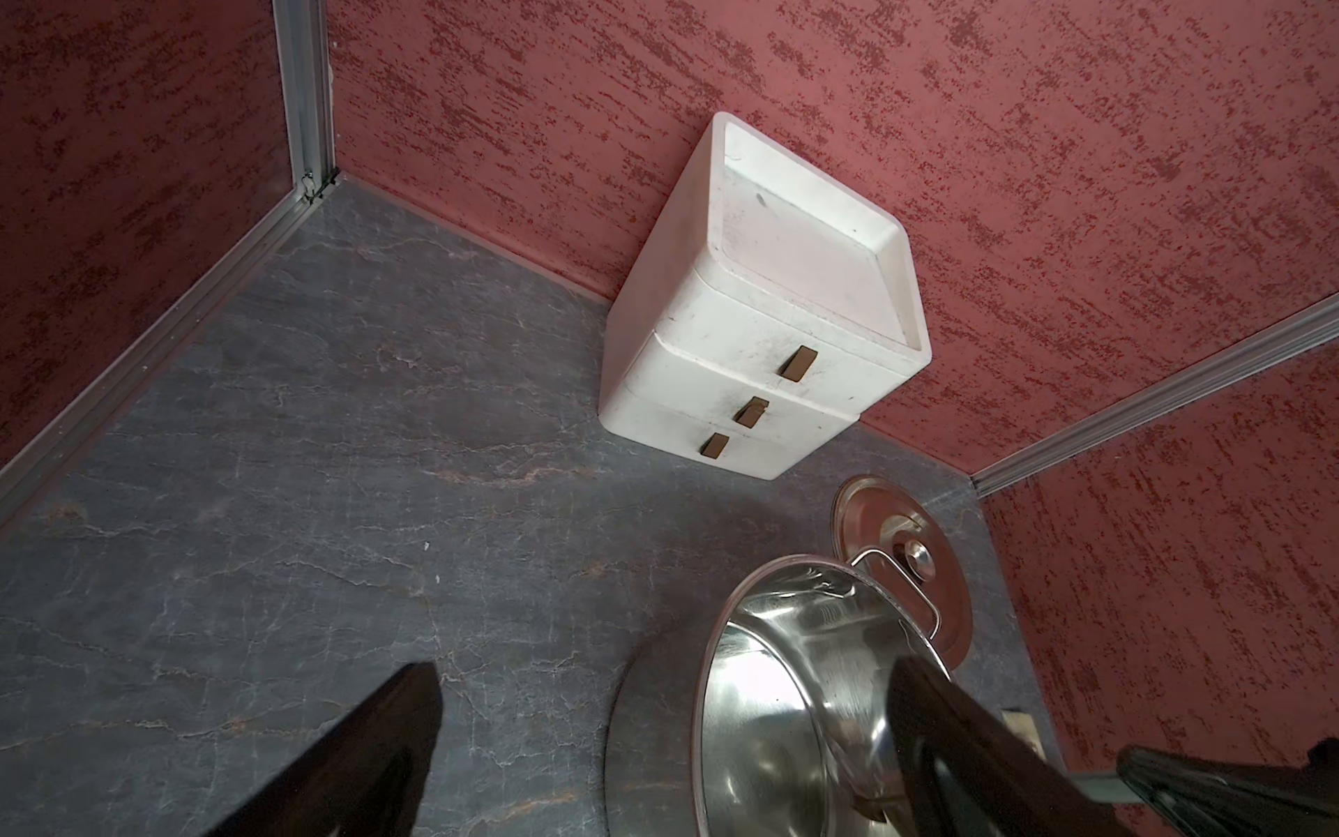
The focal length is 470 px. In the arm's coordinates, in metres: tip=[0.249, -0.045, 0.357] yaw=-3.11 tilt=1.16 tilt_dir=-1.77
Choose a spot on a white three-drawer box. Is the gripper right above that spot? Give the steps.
White three-drawer box: pixel (764, 329)
Spot straight below the gripper: (444, 753)
Error right in the image ≈ 0.172 m
Error up in the image ≈ 0.296 m
Image right, in the arm's axes = (cos(yaw), sin(yaw)) = (cos(-3.11), sin(-3.11)) = (-1.000, -0.032)
Image up, in the arm's axes = (-sin(yaw), cos(yaw)) = (0.032, -1.000)
Move = error right · image right + error up · image up = 0.172 · (-1.000, -0.032) + 0.296 · (0.032, -1.000) = (-0.163, -0.302) m
New position = tip + move = (0.249, -0.045) + (-0.163, -0.302) = (0.086, -0.347) m
Length of the move = √((-0.163)² + (-0.302)²) = 0.343 m
Lined up (within 0.02 m)? 0.343 ≥ 0.02, so no
